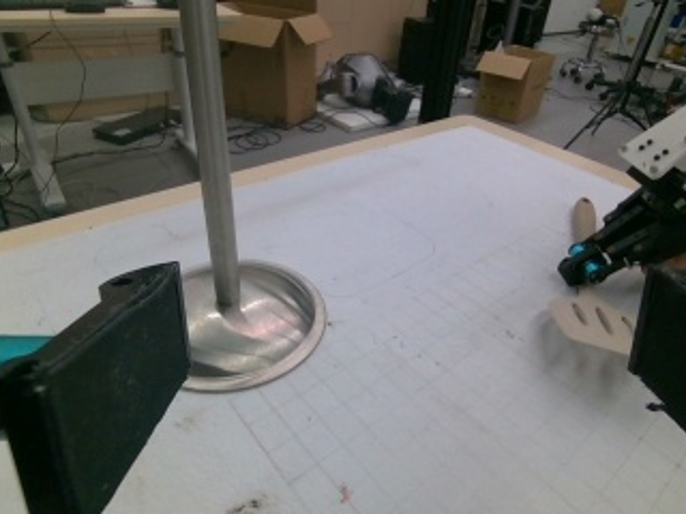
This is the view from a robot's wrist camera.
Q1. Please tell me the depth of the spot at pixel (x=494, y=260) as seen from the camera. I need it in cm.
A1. 46.0 centimetres from the camera.

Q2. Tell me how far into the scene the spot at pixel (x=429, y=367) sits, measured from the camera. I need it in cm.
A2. I'd say 34.2 centimetres.

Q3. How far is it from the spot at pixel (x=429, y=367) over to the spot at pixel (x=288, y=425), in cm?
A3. Around 11.2 centimetres, point to point.

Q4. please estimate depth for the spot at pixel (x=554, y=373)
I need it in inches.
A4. 13.5 inches.

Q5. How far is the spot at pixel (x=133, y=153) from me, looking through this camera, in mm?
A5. 2068 millimetres from the camera.

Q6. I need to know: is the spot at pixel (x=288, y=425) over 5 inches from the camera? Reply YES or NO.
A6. YES.

